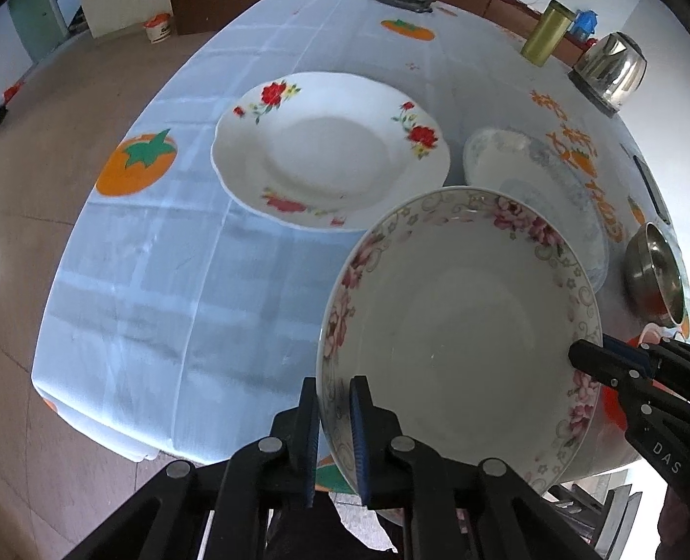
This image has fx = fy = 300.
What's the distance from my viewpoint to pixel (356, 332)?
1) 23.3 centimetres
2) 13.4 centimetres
2

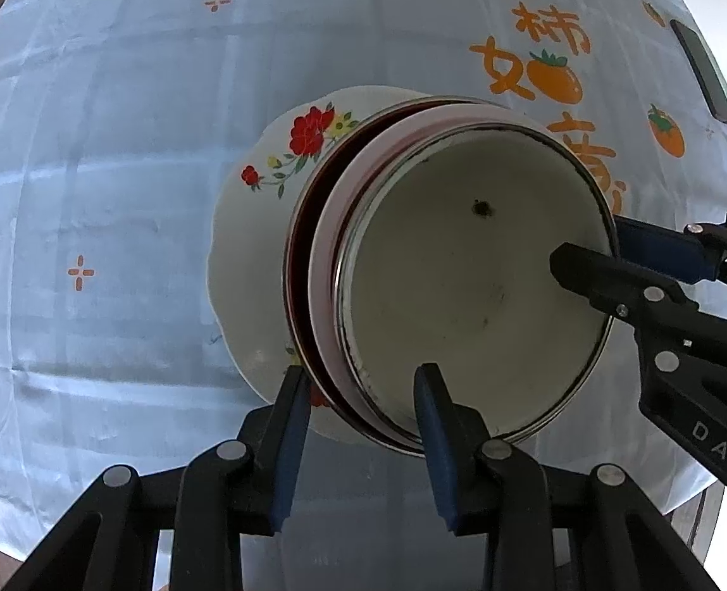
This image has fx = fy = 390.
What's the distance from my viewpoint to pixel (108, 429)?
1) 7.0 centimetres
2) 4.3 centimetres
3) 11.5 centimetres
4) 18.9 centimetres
4

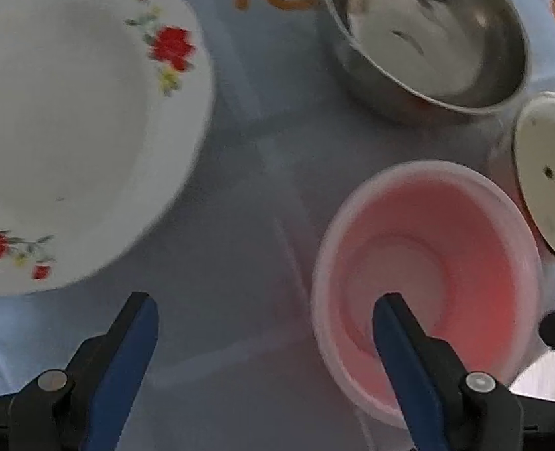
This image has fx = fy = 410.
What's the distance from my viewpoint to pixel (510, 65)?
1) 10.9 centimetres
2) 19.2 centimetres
2

